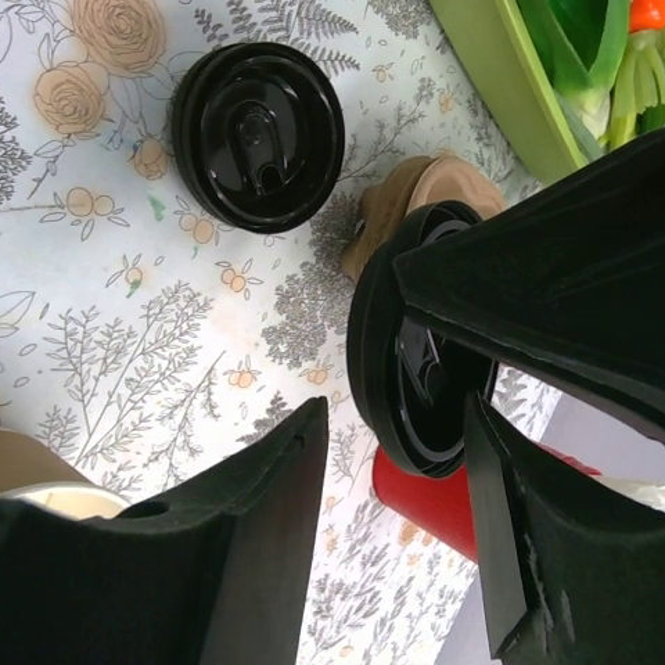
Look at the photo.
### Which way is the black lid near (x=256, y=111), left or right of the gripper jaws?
Left.

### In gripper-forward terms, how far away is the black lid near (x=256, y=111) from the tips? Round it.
18 centimetres.

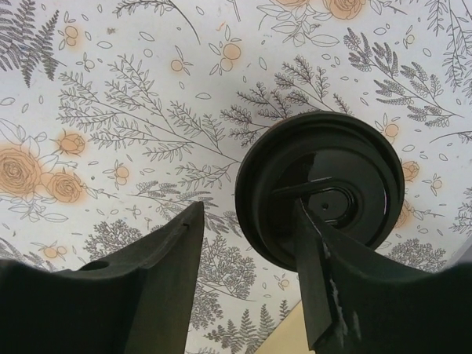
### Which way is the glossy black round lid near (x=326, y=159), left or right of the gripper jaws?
Right.

